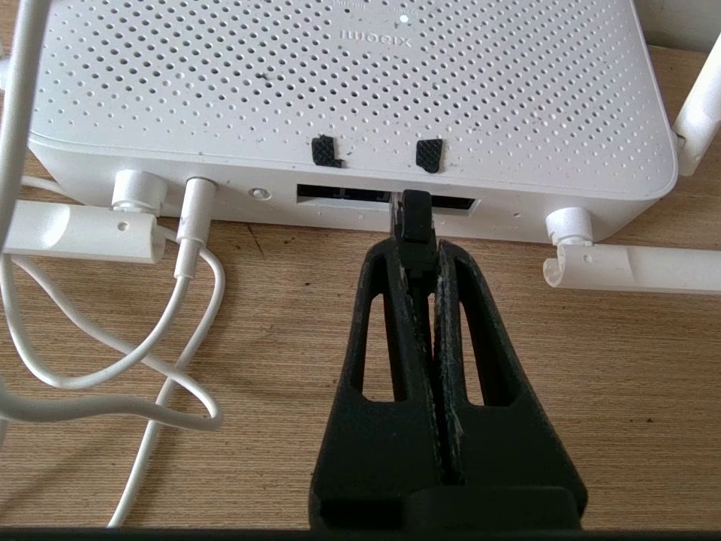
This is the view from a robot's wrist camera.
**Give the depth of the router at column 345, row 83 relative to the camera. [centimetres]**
14.4 cm.

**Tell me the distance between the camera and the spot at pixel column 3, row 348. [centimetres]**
13.9 cm.

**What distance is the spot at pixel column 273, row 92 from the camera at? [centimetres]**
13.9 cm.

